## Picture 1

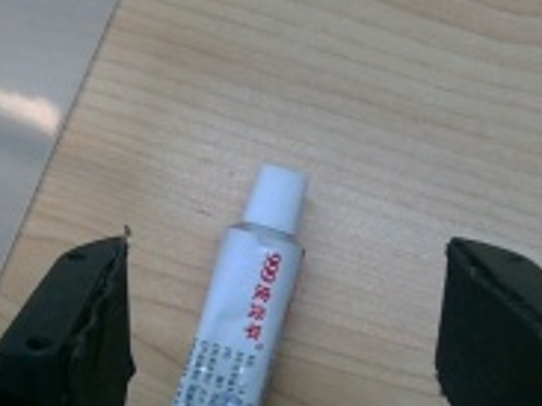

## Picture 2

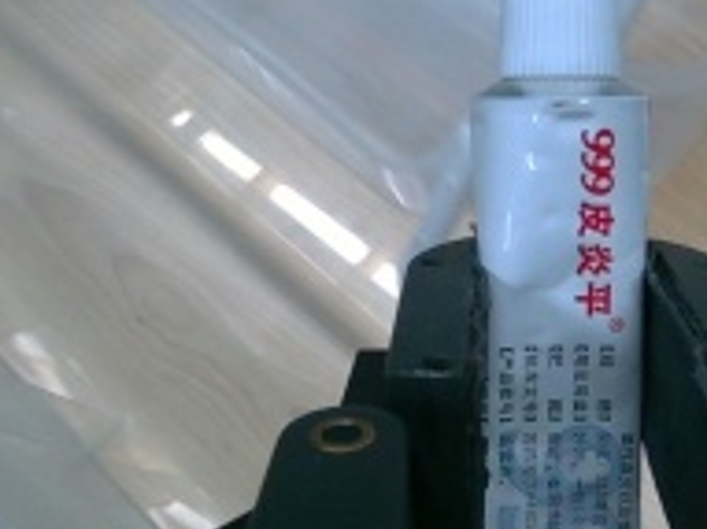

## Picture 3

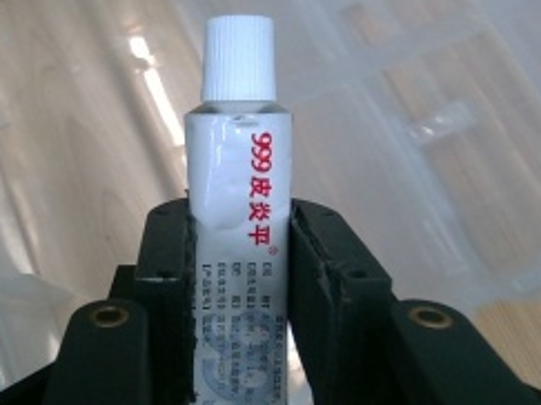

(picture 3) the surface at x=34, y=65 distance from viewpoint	30.2 cm
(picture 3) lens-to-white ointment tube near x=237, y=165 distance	9.4 cm
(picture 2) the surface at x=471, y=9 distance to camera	34.8 cm
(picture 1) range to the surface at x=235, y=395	15.7 cm
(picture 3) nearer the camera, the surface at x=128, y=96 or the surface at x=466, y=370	the surface at x=466, y=370
